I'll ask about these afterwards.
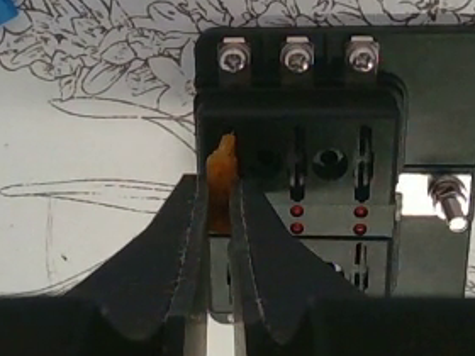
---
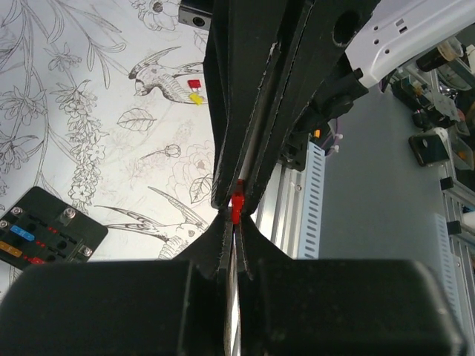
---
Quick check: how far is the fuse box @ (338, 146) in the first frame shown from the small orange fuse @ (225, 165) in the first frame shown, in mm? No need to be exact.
I'd say 27 mm.
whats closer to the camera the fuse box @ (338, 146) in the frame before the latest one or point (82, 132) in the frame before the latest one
The fuse box @ (338, 146) in the frame before the latest one is closer to the camera.
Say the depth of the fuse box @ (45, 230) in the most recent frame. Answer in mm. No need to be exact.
The depth is 268 mm.
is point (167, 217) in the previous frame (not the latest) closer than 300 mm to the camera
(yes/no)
yes
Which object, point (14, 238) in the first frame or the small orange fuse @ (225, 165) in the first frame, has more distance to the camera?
Point (14, 238) in the first frame is further.
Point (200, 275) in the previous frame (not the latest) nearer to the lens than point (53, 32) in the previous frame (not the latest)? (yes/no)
yes
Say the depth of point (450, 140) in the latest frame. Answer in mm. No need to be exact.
That's 795 mm.
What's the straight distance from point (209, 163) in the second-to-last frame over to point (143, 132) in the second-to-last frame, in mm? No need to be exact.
Estimated: 34 mm.
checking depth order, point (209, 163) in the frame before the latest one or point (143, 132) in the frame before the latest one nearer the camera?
Point (209, 163) in the frame before the latest one is nearer.
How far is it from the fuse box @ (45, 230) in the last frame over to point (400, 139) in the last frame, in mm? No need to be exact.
roughly 709 mm
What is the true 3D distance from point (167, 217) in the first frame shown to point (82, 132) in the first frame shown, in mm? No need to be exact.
Around 73 mm, point to point.
